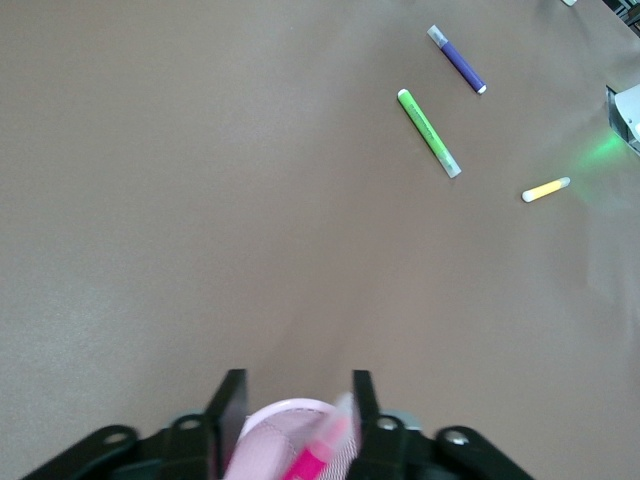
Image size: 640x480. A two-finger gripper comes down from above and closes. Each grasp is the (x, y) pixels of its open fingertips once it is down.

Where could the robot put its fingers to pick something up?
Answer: [[408, 136], [436, 130]]

